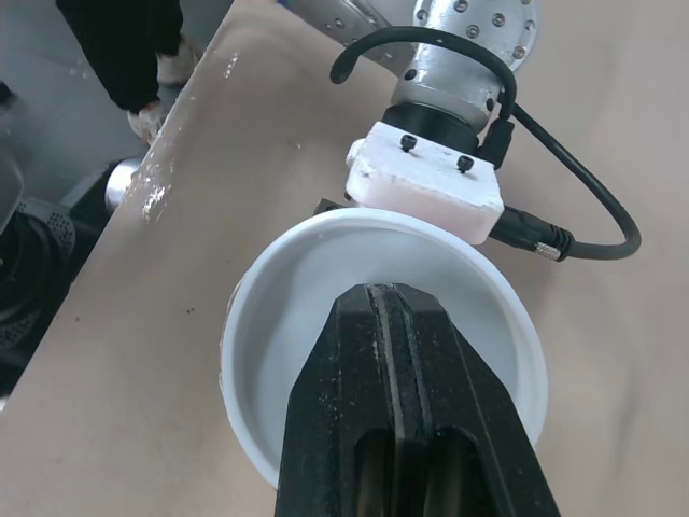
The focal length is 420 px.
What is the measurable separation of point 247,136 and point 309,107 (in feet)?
0.145

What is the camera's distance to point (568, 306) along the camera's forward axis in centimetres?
23.0

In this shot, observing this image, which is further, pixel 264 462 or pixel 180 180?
pixel 180 180

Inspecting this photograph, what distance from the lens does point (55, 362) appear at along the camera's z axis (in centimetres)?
21.9

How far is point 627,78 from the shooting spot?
27.7 centimetres

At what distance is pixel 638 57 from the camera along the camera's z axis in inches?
11.12

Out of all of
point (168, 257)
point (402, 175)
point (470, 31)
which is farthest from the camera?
point (168, 257)

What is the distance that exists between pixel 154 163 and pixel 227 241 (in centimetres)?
7.2

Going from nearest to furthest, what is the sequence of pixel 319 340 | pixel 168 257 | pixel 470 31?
1. pixel 319 340
2. pixel 470 31
3. pixel 168 257

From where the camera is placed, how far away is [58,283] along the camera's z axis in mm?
294

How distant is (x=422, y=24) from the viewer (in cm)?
18.3

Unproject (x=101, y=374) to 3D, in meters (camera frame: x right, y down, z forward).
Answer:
(-0.126, 0.060, 0.217)

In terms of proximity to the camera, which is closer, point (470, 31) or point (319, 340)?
point (319, 340)

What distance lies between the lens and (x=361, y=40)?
0.180 metres

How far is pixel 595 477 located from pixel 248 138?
0.265 m

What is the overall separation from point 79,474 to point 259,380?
173 mm

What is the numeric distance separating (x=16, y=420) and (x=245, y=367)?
19.2cm

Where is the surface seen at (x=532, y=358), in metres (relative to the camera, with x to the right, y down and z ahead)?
(0.038, 0.020, 0.086)

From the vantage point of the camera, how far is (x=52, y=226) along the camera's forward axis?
0.315m

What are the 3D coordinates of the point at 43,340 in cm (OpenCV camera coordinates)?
(-16.0, 4.3, 22.3)

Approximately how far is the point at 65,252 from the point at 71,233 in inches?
0.74

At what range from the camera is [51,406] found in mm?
212

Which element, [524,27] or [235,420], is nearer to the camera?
[235,420]
